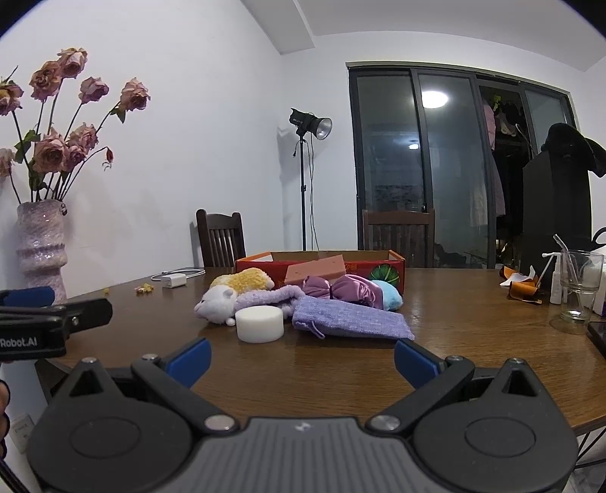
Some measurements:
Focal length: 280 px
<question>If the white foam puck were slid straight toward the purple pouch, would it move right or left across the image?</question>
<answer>right</answer>
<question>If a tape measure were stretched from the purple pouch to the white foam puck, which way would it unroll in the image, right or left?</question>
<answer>left</answer>
